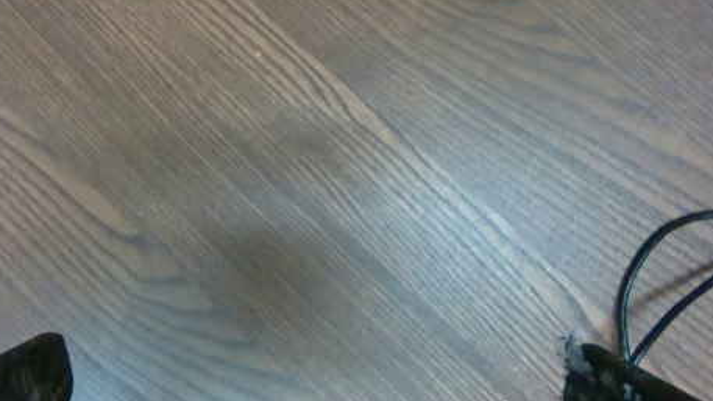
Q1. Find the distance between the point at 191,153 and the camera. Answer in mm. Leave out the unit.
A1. 327

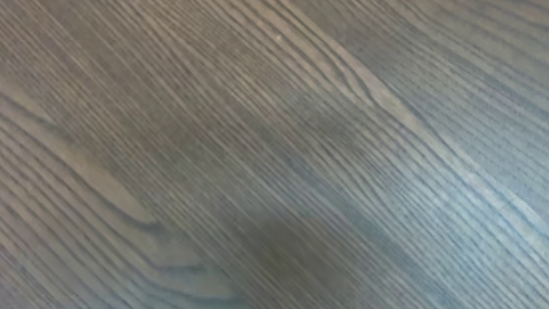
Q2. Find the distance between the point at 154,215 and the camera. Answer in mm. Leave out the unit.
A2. 345

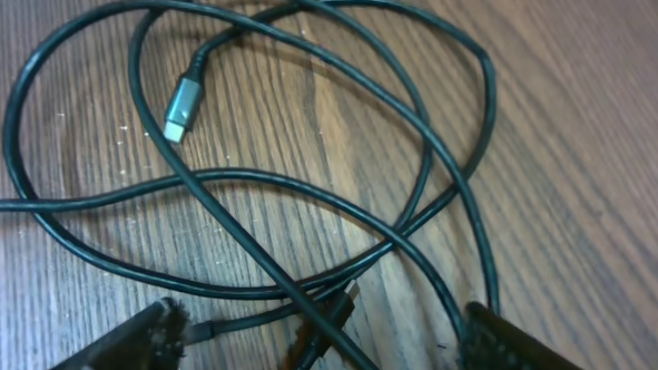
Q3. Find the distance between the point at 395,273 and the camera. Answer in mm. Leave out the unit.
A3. 148

